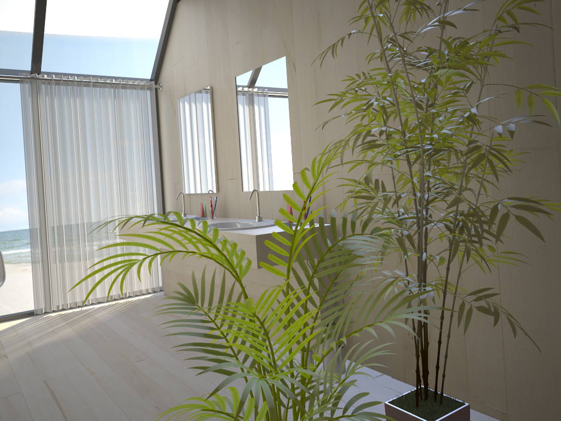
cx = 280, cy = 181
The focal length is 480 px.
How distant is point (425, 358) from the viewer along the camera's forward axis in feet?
5.41

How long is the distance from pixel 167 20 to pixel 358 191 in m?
3.41

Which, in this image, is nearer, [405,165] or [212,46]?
[405,165]

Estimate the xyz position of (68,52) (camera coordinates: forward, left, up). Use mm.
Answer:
(13785, 6034, 3650)

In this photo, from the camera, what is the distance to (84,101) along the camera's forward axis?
441 cm

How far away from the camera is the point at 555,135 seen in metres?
1.78

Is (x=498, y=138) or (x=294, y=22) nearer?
(x=498, y=138)

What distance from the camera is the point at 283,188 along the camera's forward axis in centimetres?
322

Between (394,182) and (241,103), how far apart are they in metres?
2.07

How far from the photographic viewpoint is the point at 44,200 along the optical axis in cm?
420

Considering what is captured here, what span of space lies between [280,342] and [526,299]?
1.64 m

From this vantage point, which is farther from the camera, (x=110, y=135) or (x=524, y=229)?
(x=110, y=135)

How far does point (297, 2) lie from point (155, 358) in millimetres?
2362

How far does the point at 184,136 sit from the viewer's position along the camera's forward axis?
4.40 metres

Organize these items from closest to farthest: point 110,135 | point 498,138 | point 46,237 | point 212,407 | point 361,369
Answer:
point 212,407 → point 498,138 → point 361,369 → point 46,237 → point 110,135

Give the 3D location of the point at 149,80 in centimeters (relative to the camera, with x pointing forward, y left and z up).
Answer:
(493, 133, 103)

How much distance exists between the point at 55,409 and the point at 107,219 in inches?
91.0

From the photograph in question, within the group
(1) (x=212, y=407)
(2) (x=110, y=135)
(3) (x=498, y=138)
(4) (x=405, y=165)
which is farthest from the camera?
(2) (x=110, y=135)

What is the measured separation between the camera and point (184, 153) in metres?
4.41

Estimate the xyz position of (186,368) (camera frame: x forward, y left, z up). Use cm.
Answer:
(280, 54, -108)

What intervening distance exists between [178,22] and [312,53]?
2.03 meters

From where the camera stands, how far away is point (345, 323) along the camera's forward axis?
1198 mm

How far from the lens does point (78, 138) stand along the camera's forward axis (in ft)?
14.3
